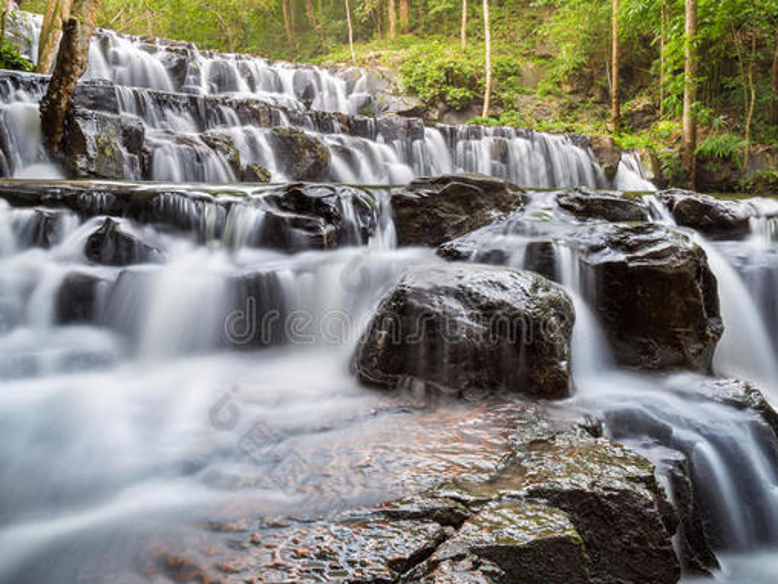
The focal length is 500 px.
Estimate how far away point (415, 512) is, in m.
1.883
